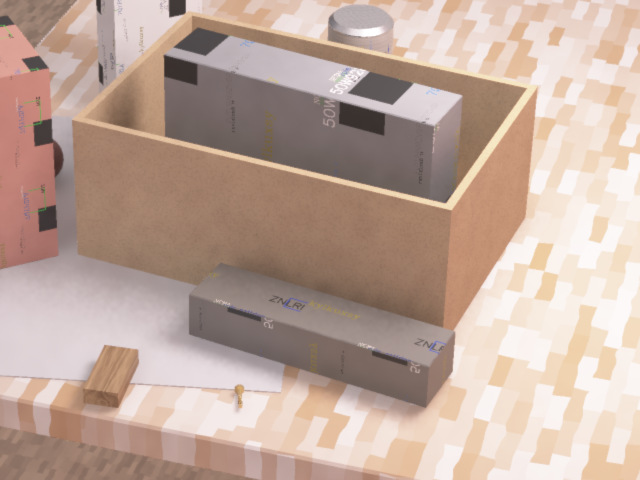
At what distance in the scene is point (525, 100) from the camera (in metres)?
1.596

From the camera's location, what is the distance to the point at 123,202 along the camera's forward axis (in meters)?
1.573

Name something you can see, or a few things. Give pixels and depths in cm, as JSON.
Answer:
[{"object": "box", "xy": [322, 334], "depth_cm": 147.4}]

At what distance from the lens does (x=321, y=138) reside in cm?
152.5

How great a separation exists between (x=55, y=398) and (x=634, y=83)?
26.58 inches

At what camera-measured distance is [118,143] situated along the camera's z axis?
1.547m

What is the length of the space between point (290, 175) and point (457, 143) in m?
0.129

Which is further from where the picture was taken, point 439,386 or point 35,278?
point 35,278

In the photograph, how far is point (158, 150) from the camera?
5.037 feet

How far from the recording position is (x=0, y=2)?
13.203ft

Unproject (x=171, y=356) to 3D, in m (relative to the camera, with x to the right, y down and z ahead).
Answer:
(-0.107, 0.084, 1.508)

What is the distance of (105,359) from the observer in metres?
1.481

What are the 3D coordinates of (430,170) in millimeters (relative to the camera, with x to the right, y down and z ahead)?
(79, -50, 1494)

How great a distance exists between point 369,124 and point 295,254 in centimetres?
11.3

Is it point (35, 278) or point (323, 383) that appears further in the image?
point (35, 278)

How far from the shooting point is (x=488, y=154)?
1.526 meters

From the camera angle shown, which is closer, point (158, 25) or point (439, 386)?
point (439, 386)

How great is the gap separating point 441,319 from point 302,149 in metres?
0.162
